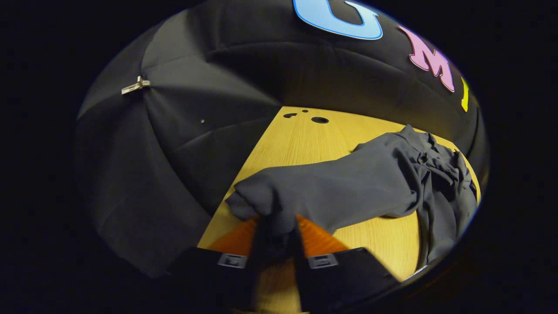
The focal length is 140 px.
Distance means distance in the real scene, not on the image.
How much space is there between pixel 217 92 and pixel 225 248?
497mm

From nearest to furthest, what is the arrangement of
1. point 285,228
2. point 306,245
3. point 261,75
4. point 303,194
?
point 306,245 < point 285,228 < point 303,194 < point 261,75

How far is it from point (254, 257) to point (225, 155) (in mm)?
502

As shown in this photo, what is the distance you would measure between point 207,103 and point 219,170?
298mm

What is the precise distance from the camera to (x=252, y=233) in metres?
0.095

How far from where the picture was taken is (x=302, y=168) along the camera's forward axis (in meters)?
0.188

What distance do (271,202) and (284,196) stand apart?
15mm

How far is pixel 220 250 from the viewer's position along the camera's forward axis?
67 millimetres

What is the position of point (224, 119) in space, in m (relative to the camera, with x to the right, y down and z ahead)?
(-0.196, -0.166, 0.460)

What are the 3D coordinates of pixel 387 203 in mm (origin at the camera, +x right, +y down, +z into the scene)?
(139, 62, 130)

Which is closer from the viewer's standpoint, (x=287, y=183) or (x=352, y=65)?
(x=287, y=183)

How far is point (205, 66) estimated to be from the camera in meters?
0.322

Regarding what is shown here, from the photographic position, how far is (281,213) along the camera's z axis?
131 millimetres

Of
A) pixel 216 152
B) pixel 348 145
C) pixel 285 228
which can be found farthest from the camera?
pixel 216 152

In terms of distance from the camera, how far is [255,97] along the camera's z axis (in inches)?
18.43

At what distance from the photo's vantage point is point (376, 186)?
0.154 m

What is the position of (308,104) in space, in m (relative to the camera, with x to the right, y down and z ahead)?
(0.117, -0.245, 0.490)

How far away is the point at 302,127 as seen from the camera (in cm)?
35.9

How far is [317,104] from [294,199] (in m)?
0.465

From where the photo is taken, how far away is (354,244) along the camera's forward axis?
0.347ft

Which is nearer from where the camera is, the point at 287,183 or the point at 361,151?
the point at 287,183

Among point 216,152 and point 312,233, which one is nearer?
point 312,233

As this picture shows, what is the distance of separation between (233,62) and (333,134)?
422 millimetres
